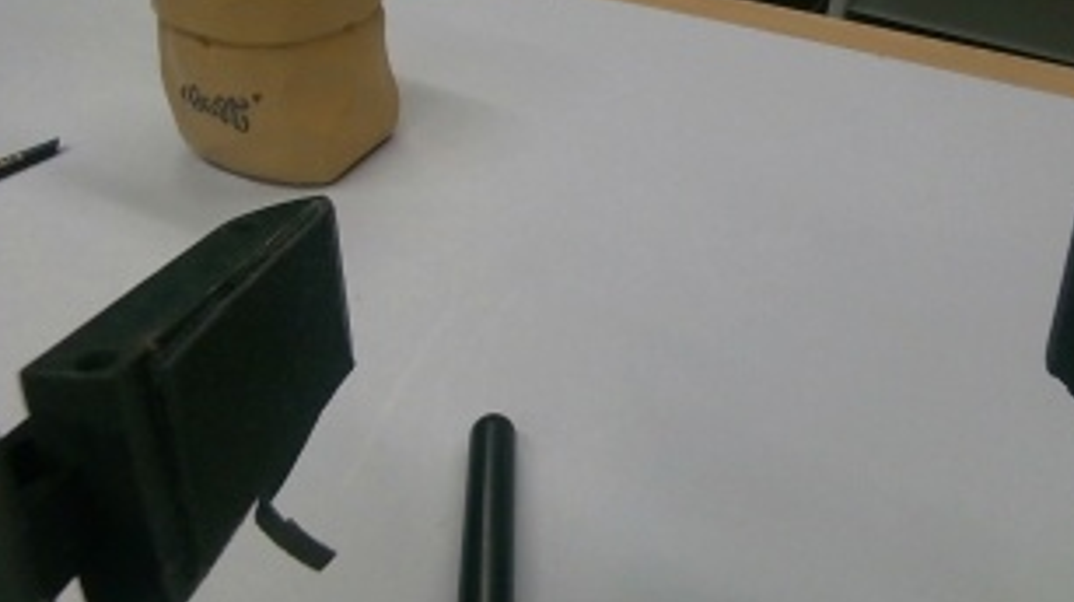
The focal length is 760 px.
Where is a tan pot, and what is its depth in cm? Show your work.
Location: (278, 78)
Edges: (161, 69), (384, 43)
Span in pixels = sqrt((384 - 161)^2 + (69 - 43)^2) = 225 px
Actual span ≈ 7.8 cm
Distance from the camera = focal length * actual span / span in pixels = 760 * 7.8 / 225 = 26.3 cm
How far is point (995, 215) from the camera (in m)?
0.292
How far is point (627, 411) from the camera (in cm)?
20.8
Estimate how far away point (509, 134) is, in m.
0.324
